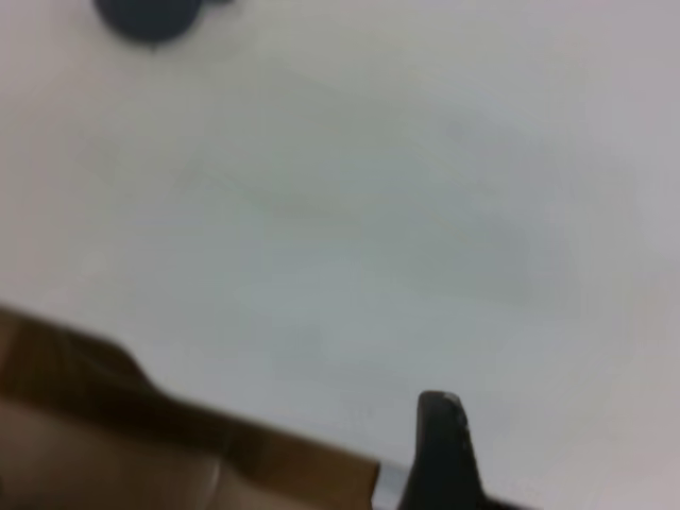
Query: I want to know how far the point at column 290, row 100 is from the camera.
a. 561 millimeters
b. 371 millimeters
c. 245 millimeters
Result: a
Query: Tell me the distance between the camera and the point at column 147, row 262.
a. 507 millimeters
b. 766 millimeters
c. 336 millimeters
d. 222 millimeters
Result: a
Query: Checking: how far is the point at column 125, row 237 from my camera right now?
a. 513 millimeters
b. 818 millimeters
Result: a
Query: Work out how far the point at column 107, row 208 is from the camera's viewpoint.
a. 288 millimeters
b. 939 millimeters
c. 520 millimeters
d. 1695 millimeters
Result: c
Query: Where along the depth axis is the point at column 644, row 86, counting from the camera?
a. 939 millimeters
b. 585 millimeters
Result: b
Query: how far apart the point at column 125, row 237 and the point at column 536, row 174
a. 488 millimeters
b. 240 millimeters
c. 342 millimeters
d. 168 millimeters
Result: c
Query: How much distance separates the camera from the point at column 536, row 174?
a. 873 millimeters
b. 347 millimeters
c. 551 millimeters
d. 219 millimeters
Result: c
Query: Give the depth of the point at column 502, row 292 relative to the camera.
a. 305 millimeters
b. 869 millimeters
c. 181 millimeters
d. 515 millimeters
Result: d
